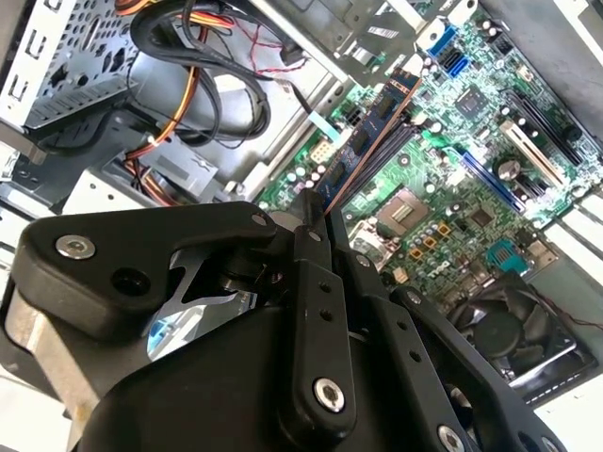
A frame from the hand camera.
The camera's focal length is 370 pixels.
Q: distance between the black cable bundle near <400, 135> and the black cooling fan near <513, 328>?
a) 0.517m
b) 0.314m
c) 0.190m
c)
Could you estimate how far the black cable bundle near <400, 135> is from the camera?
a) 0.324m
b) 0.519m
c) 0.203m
a)
